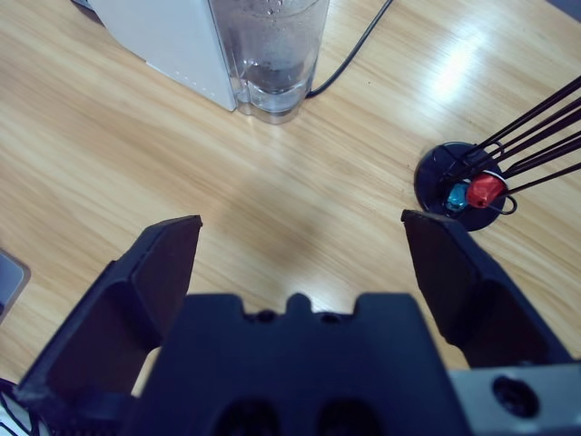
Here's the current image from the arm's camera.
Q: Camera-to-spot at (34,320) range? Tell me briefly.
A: Maybe 10.9 inches.
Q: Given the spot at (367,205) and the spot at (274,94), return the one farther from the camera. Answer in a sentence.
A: My answer is the spot at (367,205).
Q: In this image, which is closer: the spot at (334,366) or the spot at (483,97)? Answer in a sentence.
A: It looks like the spot at (334,366) is nearer.
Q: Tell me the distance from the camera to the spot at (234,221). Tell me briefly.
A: Roughly 12.1 inches from the viewpoint.
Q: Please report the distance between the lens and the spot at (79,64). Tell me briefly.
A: About 12.7 inches.
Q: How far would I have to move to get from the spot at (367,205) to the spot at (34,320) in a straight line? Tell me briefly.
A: About 15.1 inches, straight-line.
